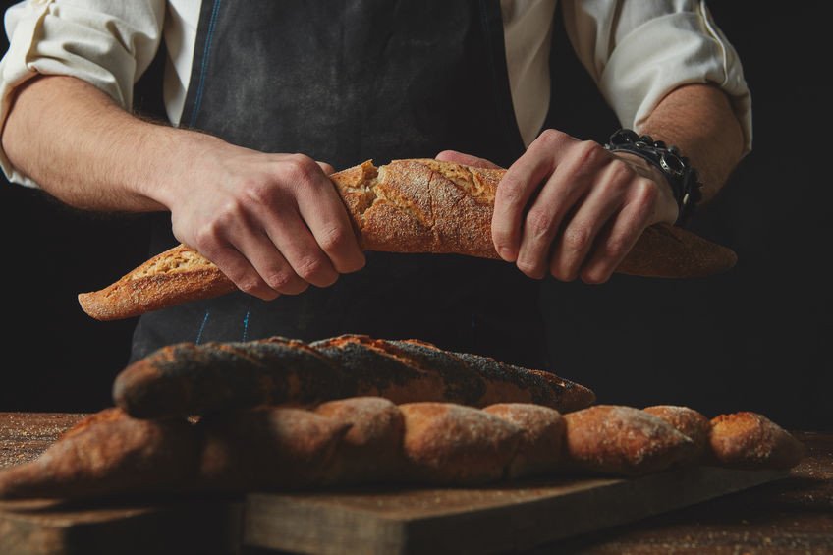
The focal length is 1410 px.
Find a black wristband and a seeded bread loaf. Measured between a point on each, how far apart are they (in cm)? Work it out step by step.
Black wristband: at (665, 165), depth ≈ 85.2 cm
Seeded bread loaf: at (397, 228), depth ≈ 81.6 cm
Gap across the image ≈ 16.6 cm
Depth gap = 85.2 - 81.6 = 3.6 cm
Distance = sqrt(gap across the image^2 + depth gap^2) = sqrt(16.6^2 + 3.6^2) = 17.0 cm
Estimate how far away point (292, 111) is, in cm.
100.5
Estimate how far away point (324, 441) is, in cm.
61.2
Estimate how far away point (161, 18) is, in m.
1.027
